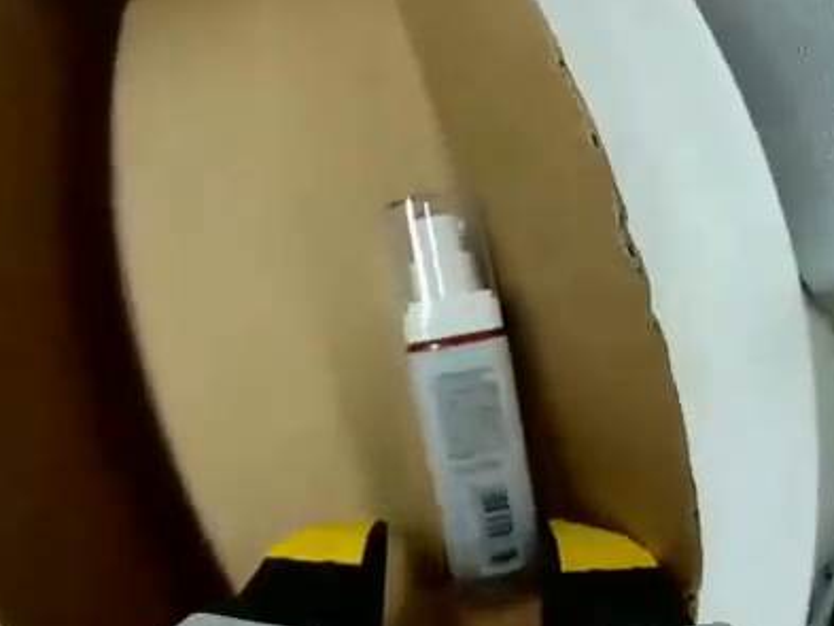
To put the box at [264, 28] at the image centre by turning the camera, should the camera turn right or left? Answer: left
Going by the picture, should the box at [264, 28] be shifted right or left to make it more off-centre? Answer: left
